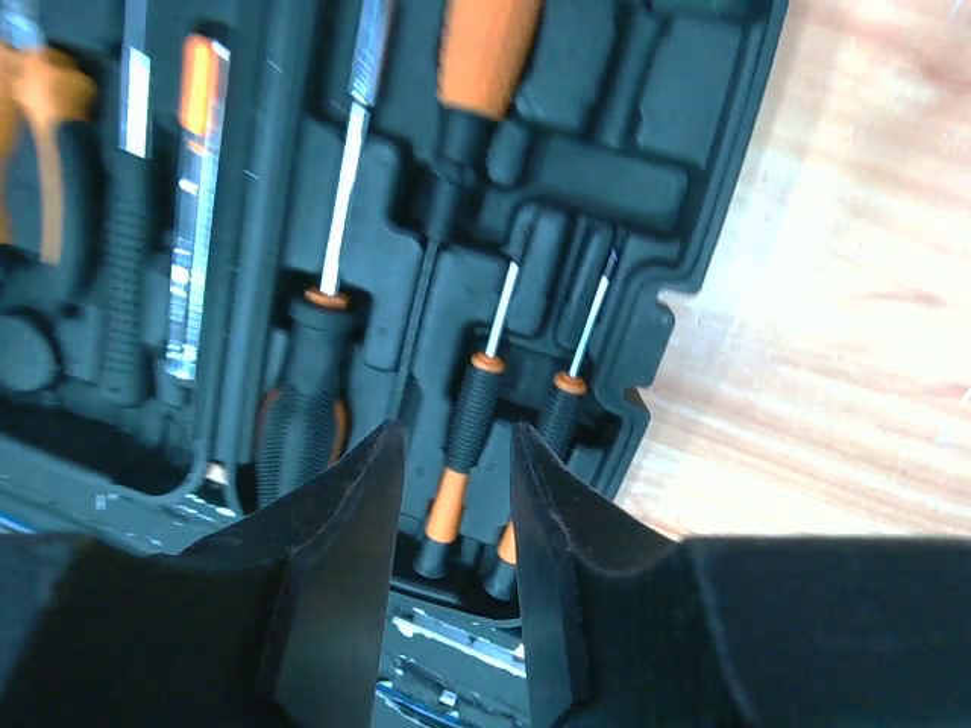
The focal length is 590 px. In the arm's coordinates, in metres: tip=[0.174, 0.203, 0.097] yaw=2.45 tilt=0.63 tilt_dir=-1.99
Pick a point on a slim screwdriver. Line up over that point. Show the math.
Slim screwdriver: pixel (471, 425)
Where the gripper would land: (495, 371)
Gap right in the picture ≈ -0.009 m
Gap up in the picture ≈ -0.020 m
Picture right, in the arm's axes = (cos(yaw), sin(yaw)) = (cos(2.45), sin(2.45)) = (-0.770, 0.638)
Picture up, in the arm's axes = (-sin(yaw), cos(yaw)) = (-0.638, -0.770)
Move = gap right * picture right + gap up * picture up = -0.009 * (-0.770, 0.638) + (-0.020) * (-0.638, -0.770) = (0.020, 0.010) m
Target = tip + move = (0.174, 0.203) + (0.020, 0.010) = (0.194, 0.213) m
Distance to move = sqrt(0.020^2 + 0.010^2) = 0.022 m
Lined up before the move (within 0.02 m)? 0.022 >= 0.02, so no
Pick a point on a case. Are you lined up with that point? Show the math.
Case: pixel (618, 147)
Where the gripper would land: (495, 371)
Gap right in the picture ≈ 0.038 m
Gap up in the picture ≈ 0.075 m
Picture right, in the arm's axes = (cos(yaw), sin(yaw)) = (cos(2.45), sin(2.45)) = (-0.770, 0.638)
Picture up, in the arm's axes = (-sin(yaw), cos(yaw)) = (-0.638, -0.770)
Move = gap right * picture right + gap up * picture up = 0.038 * (-0.770, 0.638) + 0.075 * (-0.638, -0.770) = (-0.077, -0.034) m
Target = tip + move = (0.174, 0.203) + (-0.077, -0.034) = (0.097, 0.169) m
Distance to move = sqrt((-0.077)^2 + (-0.034)^2) = 0.084 m
Lined up (within 0.02 m)? 0.084 >= 0.02, so no
